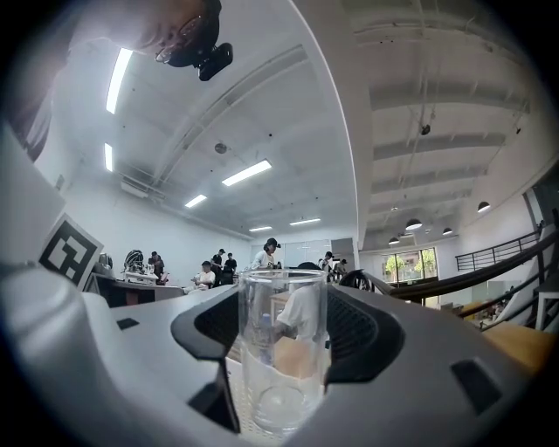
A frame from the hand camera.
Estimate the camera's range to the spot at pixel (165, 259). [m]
3.598 m

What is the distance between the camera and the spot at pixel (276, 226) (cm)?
674.2 cm

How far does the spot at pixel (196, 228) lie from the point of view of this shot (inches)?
192.7 in

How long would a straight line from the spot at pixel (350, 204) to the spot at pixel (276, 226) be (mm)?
3657 mm

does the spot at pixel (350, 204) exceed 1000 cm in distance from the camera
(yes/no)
no

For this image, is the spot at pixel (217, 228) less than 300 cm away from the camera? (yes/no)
no

